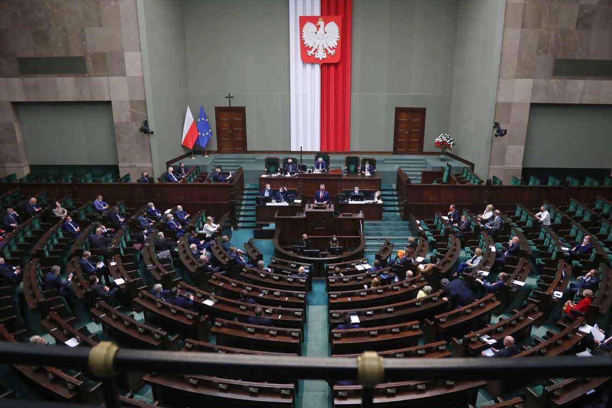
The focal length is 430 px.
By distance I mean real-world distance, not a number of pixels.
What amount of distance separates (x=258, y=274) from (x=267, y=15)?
13873mm

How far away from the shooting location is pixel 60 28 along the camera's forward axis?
643 inches

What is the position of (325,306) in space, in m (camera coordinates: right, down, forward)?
(0.43, 2.24, 9.31)

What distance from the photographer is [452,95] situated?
19.6 m

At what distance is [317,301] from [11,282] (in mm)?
6309

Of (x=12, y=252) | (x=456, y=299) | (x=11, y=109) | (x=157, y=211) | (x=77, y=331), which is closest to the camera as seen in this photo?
(x=77, y=331)

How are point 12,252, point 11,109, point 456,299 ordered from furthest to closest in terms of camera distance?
point 11,109, point 12,252, point 456,299

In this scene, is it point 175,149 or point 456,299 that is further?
point 175,149

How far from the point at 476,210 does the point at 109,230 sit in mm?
11287

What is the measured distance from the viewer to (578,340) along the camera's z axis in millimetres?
6278

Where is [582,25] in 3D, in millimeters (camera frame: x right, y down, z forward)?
(9910, -6383, 15169)

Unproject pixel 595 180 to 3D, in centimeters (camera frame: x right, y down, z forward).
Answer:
(1047, -83, 1520)

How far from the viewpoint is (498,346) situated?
6.54m

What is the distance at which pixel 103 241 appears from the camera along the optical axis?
10559 mm

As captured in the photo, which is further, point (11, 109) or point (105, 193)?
point (11, 109)

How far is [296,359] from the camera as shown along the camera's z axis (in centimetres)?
119

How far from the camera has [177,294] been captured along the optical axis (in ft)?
26.9

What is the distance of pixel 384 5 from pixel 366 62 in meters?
2.45

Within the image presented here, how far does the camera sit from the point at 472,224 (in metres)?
12.0

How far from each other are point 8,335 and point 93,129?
44.0 ft

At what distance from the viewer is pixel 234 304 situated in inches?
316

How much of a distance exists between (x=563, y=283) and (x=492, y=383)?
3254mm

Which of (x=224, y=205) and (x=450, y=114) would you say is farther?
(x=450, y=114)
